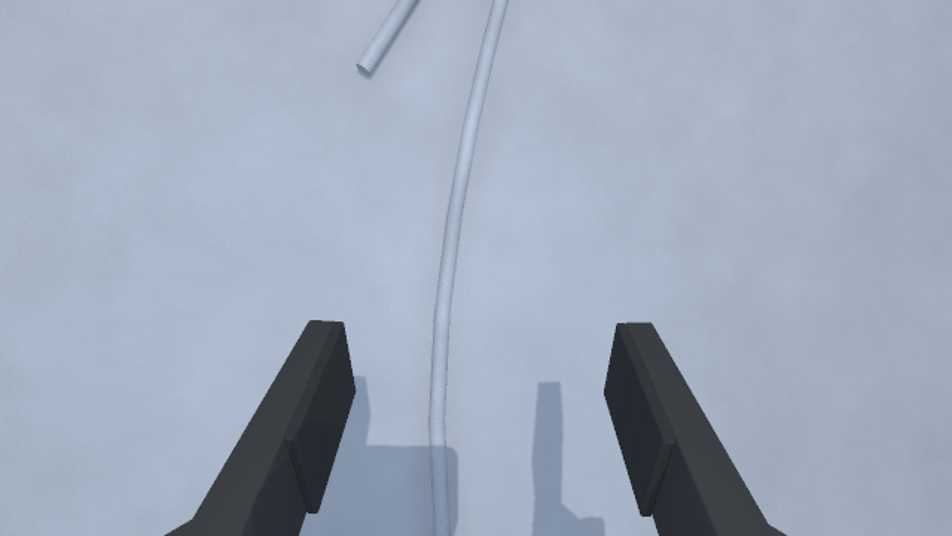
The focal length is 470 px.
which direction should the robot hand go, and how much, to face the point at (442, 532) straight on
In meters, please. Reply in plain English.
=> Approximately 0.013 m left and 0.091 m down.
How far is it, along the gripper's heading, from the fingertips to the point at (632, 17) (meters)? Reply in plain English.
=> Approx. 0.136 m.
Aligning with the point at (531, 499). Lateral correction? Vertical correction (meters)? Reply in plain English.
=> Adjust 0.020 m right and 0.091 m down.
